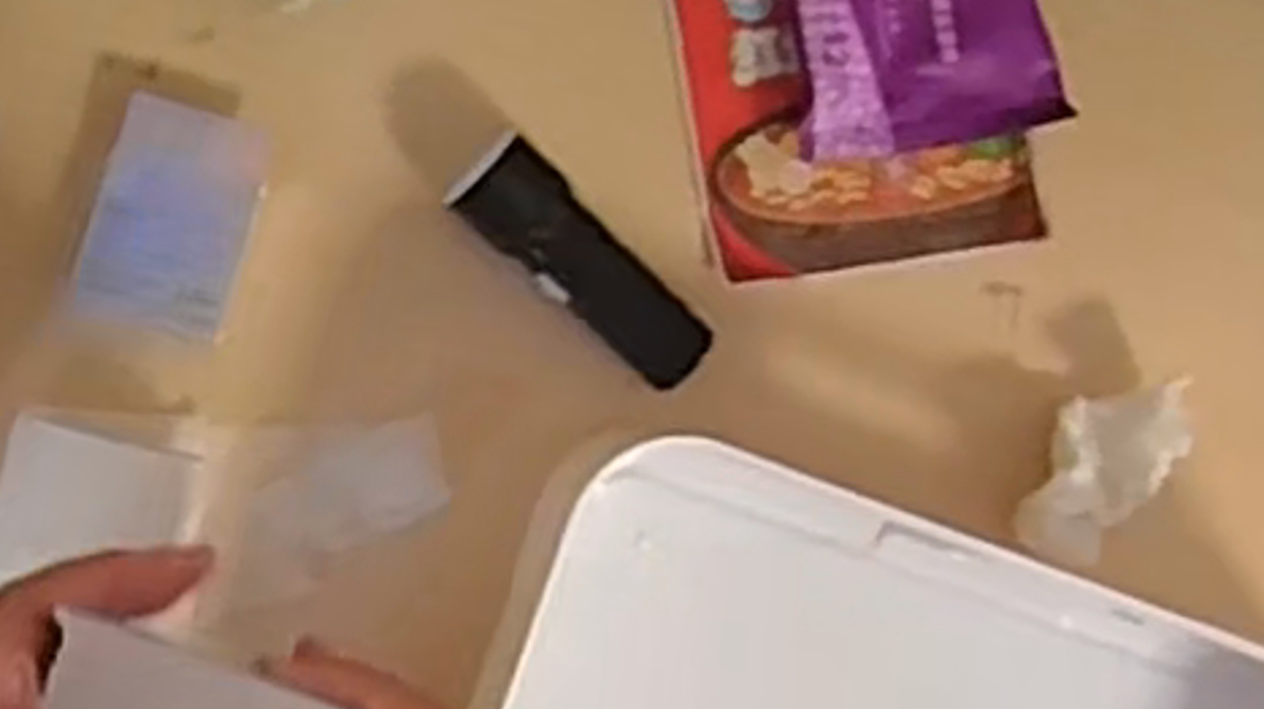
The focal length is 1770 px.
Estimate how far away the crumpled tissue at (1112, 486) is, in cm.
58.1
